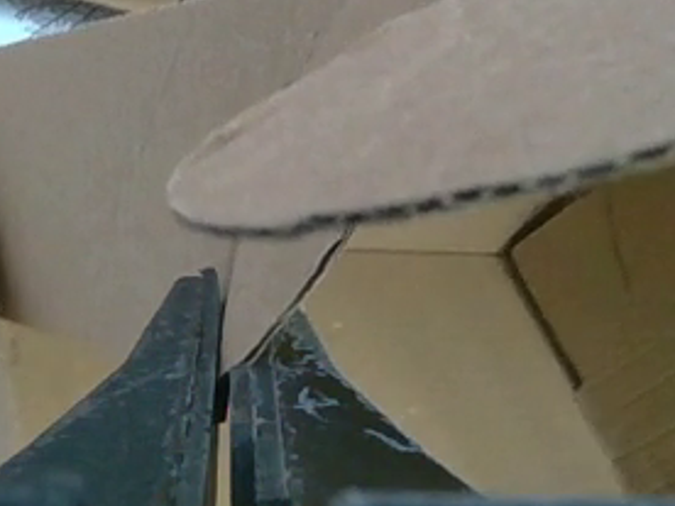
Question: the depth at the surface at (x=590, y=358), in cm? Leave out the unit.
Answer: 38.8

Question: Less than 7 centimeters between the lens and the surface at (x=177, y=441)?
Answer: No.

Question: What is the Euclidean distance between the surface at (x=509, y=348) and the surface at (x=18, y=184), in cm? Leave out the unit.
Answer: 22.9

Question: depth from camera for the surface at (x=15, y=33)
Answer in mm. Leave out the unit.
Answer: 332

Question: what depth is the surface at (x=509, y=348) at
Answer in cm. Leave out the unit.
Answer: 38.5

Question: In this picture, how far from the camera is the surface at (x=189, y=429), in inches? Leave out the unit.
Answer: 3.5

